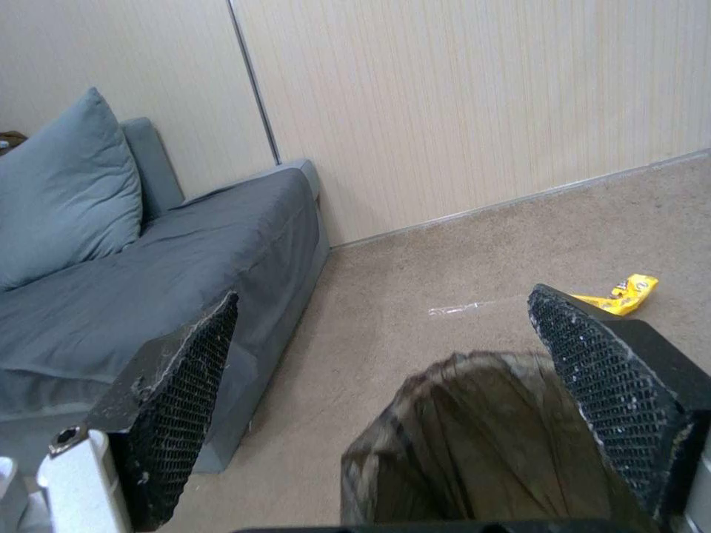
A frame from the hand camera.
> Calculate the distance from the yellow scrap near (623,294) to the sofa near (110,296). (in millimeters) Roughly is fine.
1073 millimeters
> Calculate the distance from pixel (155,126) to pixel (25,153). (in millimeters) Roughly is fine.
399 millimeters
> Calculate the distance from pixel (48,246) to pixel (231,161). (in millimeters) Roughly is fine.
604 millimeters
